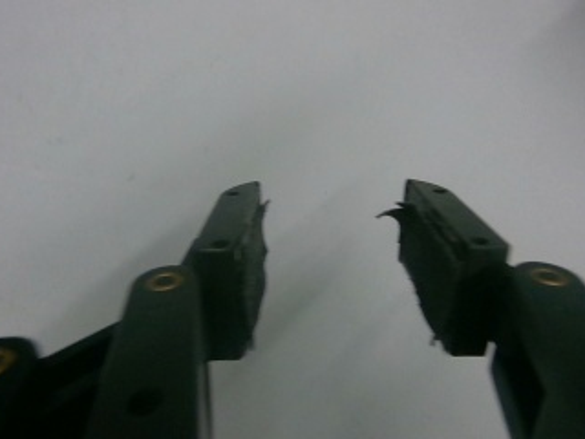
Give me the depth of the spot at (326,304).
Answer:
145 mm
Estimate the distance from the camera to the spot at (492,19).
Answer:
205 mm
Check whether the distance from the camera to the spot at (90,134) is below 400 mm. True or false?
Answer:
true
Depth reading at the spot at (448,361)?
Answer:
140 mm
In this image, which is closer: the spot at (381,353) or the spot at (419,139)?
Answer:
the spot at (381,353)
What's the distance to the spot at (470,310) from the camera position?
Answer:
77 mm
